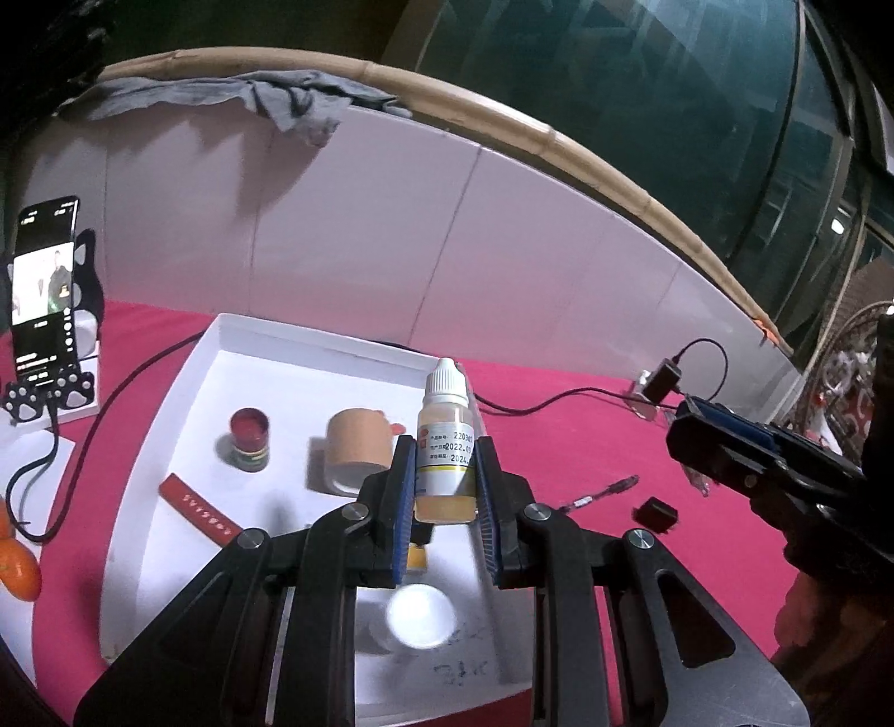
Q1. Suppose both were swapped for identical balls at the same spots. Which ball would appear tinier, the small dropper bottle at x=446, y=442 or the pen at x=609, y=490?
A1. the pen

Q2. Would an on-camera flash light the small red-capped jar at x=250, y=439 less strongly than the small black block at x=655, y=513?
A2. no

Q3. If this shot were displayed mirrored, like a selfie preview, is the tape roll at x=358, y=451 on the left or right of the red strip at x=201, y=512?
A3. left

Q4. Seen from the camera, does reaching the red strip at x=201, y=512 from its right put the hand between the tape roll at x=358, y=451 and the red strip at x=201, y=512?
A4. yes

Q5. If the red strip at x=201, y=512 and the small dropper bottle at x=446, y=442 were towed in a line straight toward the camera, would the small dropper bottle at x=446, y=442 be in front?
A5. yes

